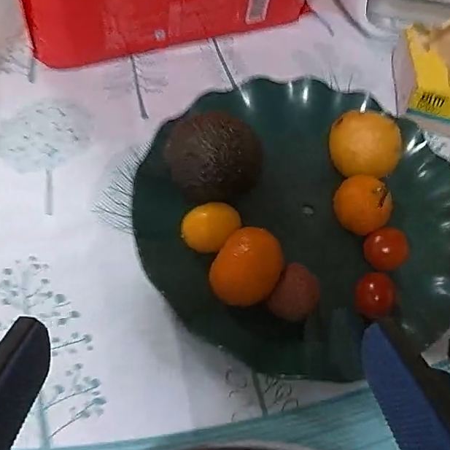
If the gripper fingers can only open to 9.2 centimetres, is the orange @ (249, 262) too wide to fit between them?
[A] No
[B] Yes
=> A
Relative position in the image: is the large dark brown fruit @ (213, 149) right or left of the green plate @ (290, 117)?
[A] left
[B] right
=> A
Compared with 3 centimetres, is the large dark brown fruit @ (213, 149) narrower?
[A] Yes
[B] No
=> B
